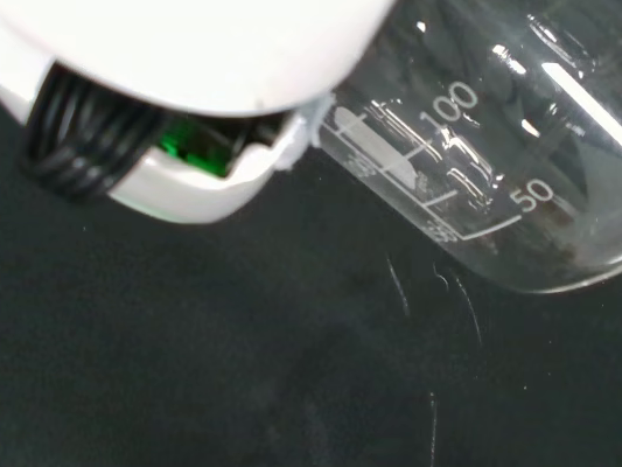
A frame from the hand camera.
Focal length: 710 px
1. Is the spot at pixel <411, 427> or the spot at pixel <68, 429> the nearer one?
The spot at pixel <68, 429>.
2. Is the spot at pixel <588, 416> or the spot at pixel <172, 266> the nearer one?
The spot at pixel <172, 266>.
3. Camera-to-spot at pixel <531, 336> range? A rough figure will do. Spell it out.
Three hundred thirty-one millimetres.
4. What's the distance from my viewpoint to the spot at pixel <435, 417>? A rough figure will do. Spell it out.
Three hundred nine millimetres.
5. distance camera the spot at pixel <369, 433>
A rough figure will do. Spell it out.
Two hundred ninety-six millimetres.
